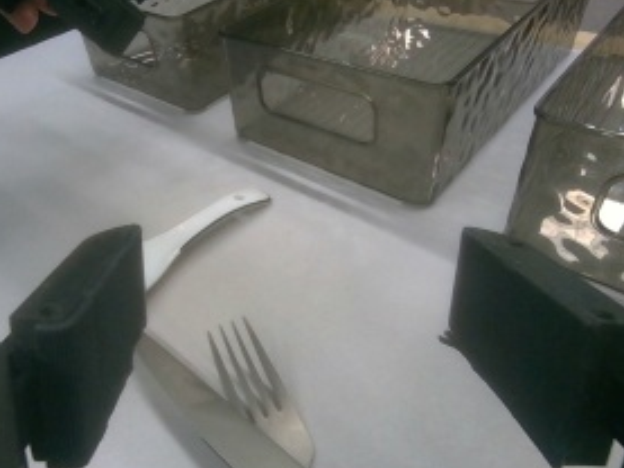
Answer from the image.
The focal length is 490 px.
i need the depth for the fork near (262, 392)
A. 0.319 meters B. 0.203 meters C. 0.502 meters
B
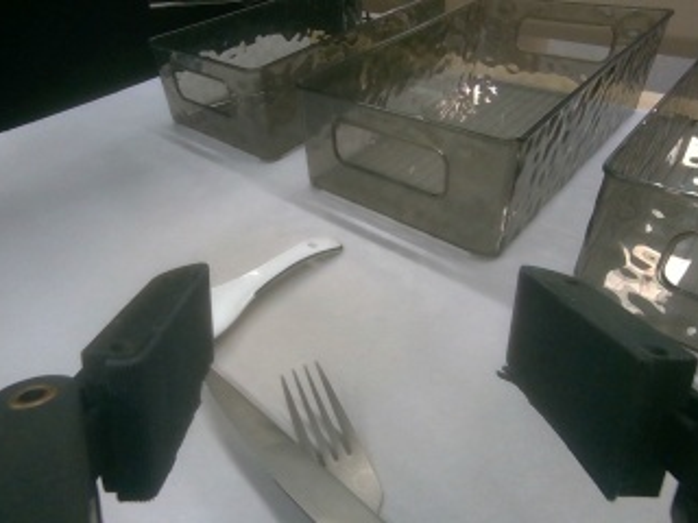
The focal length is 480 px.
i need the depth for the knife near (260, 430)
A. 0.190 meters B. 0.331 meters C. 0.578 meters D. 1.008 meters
A
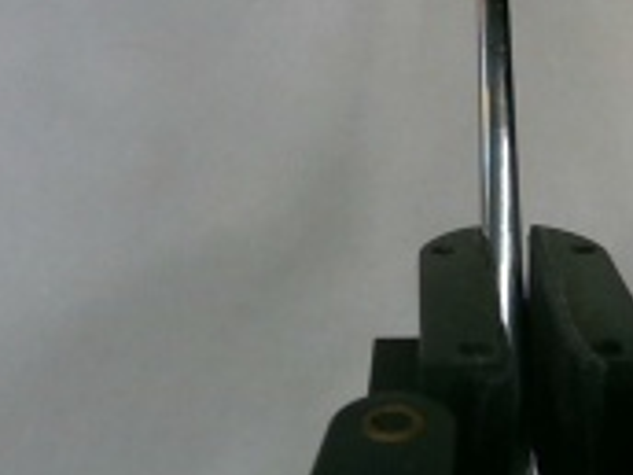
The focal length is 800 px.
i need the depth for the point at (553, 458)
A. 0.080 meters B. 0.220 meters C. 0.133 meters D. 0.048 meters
A
